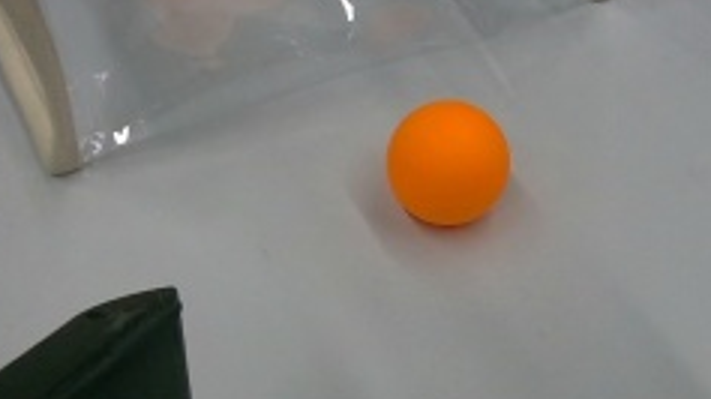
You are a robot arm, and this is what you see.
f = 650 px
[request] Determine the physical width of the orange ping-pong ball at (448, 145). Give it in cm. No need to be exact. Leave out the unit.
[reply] 4
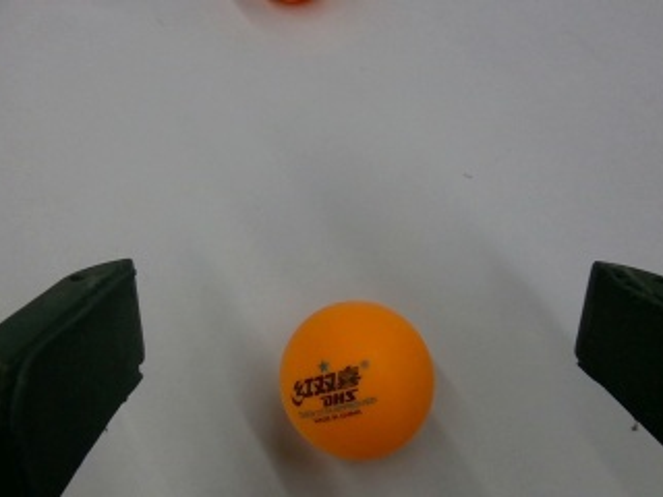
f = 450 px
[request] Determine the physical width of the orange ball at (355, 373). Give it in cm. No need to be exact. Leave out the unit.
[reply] 4
